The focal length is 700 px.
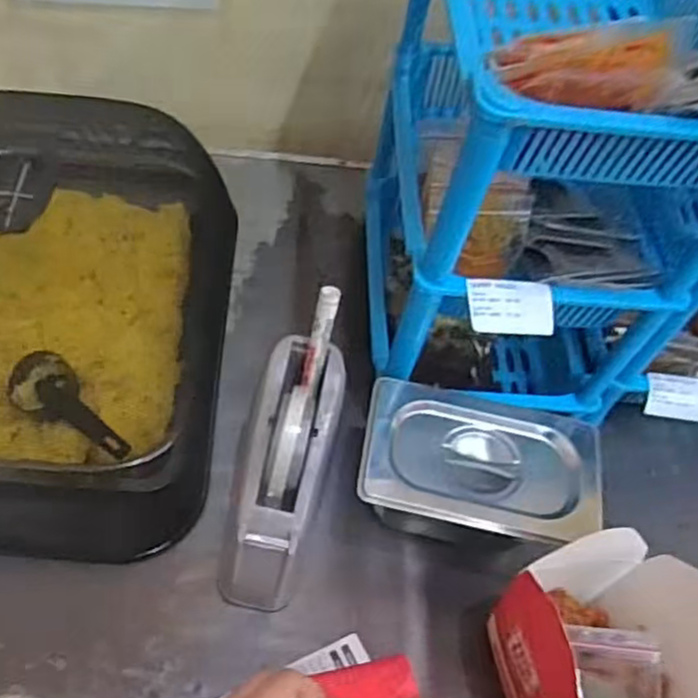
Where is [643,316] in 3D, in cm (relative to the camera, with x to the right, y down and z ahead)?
(21.4, -2.1, 55.1)

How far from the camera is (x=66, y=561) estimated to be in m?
0.53

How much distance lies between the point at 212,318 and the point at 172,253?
2.93 inches

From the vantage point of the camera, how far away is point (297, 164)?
33.52 inches

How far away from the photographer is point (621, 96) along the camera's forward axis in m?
0.41

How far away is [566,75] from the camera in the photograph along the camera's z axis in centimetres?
40.0

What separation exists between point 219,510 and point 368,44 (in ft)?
1.68

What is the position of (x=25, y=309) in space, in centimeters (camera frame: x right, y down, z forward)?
(-30.1, -3.7, 62.5)

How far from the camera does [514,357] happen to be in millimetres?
719

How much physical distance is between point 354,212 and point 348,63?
0.509 feet

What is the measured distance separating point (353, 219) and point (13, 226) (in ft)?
1.25

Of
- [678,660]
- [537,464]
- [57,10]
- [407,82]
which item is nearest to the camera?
[678,660]

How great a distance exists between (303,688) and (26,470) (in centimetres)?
30.5

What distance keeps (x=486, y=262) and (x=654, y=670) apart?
0.30 meters

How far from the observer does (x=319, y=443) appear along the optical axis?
54.7 centimetres

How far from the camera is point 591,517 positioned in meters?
0.52

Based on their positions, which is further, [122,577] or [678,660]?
[122,577]

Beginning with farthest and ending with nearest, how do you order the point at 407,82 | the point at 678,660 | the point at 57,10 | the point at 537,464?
the point at 57,10
the point at 407,82
the point at 537,464
the point at 678,660

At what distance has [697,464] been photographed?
0.68 m

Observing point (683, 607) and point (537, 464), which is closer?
point (683, 607)

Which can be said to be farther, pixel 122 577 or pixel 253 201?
pixel 253 201

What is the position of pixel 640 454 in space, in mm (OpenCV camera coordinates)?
(266, 101, 673)

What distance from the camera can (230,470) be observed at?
59.3cm
